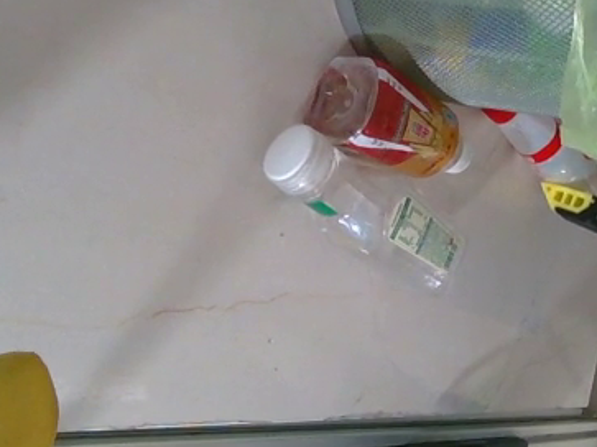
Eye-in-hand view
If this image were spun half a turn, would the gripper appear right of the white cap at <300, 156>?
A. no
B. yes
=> A. no
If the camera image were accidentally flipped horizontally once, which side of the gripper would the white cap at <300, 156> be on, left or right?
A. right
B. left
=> A. right
